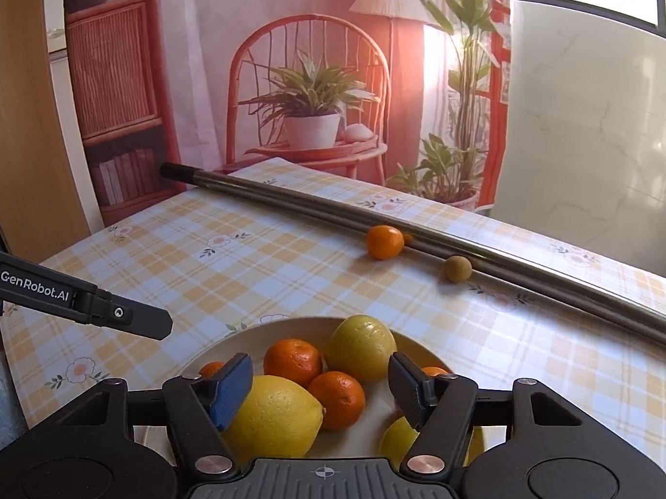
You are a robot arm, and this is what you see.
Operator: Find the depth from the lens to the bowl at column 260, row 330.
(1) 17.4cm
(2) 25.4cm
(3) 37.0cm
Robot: 2
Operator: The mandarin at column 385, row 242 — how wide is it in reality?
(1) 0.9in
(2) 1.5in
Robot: 2
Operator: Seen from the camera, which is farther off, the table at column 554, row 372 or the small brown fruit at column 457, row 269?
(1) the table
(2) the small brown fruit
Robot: 2
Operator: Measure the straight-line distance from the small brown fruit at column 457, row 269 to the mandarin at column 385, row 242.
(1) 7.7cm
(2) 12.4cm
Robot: 1
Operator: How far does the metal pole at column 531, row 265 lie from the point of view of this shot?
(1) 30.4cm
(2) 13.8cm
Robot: 1
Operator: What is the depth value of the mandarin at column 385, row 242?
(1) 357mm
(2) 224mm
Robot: 1
